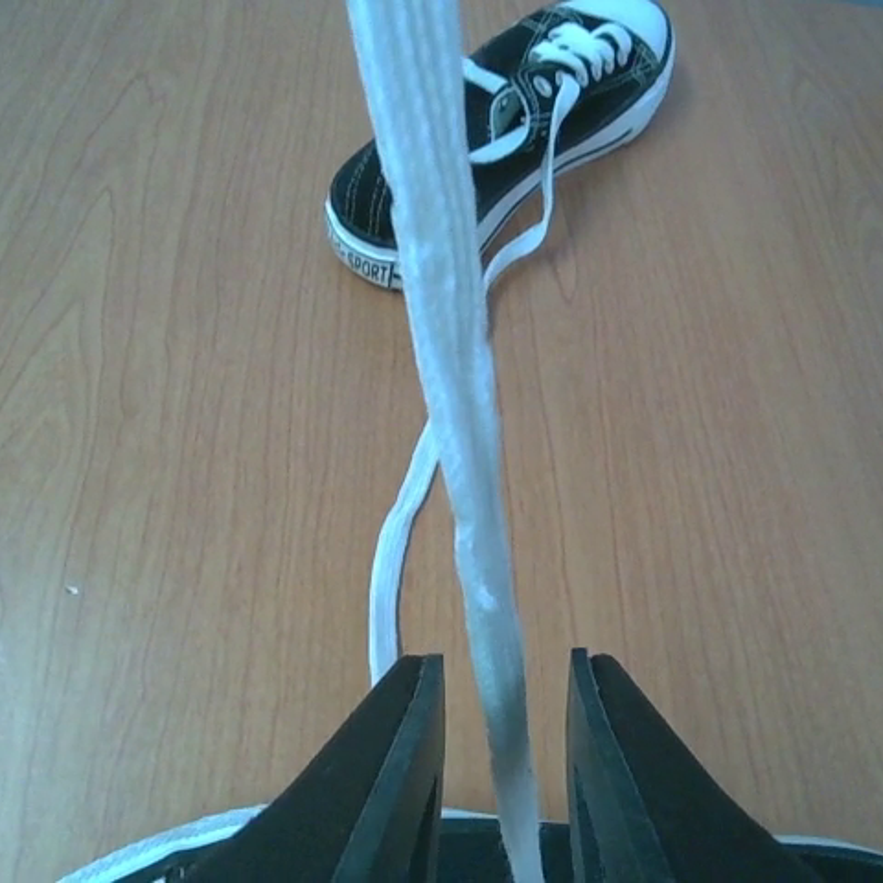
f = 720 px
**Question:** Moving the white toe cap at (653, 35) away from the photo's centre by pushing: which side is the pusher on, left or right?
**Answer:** Left

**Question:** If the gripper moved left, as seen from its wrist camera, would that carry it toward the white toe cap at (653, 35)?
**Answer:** No

